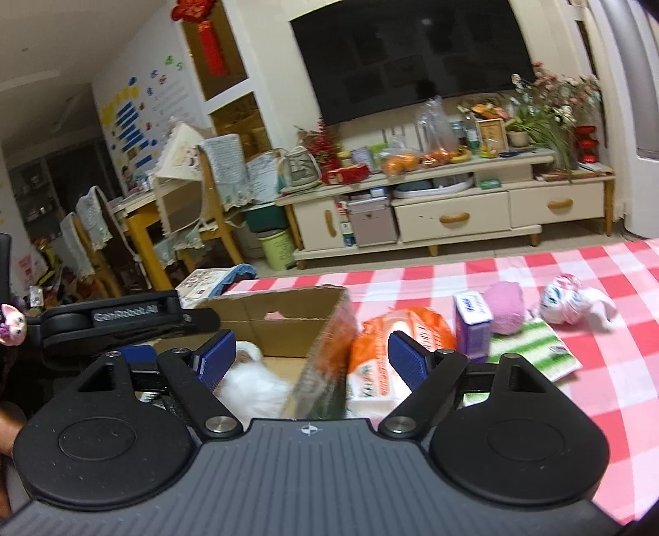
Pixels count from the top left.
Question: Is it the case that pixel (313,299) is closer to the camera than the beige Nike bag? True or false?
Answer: No beige Nike bag visible.

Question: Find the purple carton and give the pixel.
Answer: (472,325)

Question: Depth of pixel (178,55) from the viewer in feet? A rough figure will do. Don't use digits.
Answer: Six feet.

